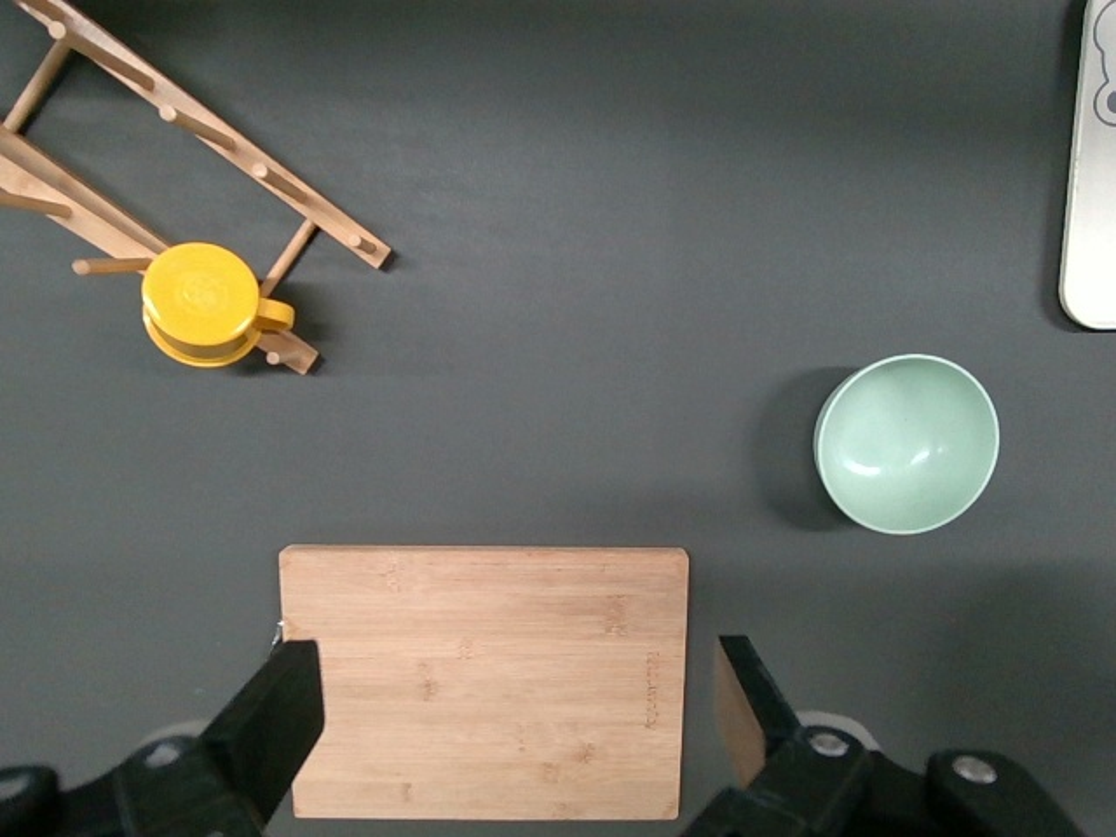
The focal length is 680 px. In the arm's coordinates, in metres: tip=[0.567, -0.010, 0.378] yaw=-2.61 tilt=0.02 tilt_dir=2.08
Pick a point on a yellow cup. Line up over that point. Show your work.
Yellow cup: at (206, 314)
Spot straight below the gripper: (551, 451)
Gap right in the image ≈ -0.215 m
Gap up in the image ≈ 0.107 m
Image right, in the arm's axes = (cos(yaw), sin(yaw)) = (cos(-2.61), sin(-2.61)) = (-0.862, -0.507)
Image up, in the arm's axes = (-sin(yaw), cos(yaw)) = (0.507, -0.862)
Move = gap right · image right + gap up · image up = -0.215 · (-0.862, -0.507) + 0.107 · (0.507, -0.862) = (0.240, 0.017) m
Target = tip + move = (0.567, -0.010) + (0.240, 0.017) = (0.807, 0.007) m
Length of the move = √(0.240² + 0.017²) = 0.241 m
Lined up before the move (within 0.02 m)? 0.241 ≥ 0.02, so no
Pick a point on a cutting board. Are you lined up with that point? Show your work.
Cutting board: at (501, 680)
Spot straight below the gripper: (551, 451)
Gap right in the image ≈ -0.045 m
Gap up in the image ≈ -0.191 m
Image right, in the arm's axes = (cos(yaw), sin(yaw)) = (cos(-2.61), sin(-2.61)) = (-0.862, -0.507)
Image up, in the arm's axes = (-sin(yaw), cos(yaw)) = (0.507, -0.862)
Move = gap right · image right + gap up · image up = -0.045 · (-0.862, -0.507) + (-0.191) · (0.507, -0.862) = (-0.058, 0.187) m
Target = tip + move = (0.567, -0.010) + (-0.058, 0.187) = (0.509, 0.177) m
Length of the move = √((-0.058)² + 0.187²) = 0.196 m
Lined up (within 0.02 m)? 0.196 ≥ 0.02, so no
